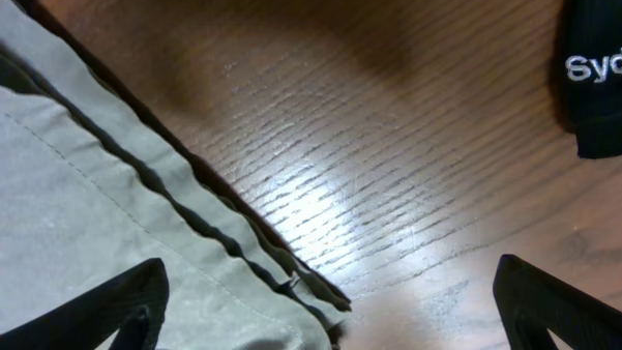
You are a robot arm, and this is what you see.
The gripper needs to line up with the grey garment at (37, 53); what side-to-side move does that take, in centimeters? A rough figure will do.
left by 10 cm
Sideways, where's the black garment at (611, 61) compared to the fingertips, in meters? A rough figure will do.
right by 0.10 m
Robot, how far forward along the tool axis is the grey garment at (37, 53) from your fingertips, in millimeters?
51 mm
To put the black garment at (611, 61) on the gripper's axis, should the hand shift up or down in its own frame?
up
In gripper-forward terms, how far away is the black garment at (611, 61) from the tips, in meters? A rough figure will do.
0.05 m
